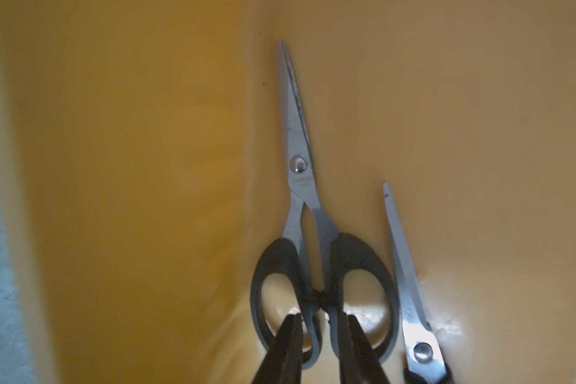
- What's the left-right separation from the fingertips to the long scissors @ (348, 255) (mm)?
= 10 to the right
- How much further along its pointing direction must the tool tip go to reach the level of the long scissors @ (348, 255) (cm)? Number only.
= 2
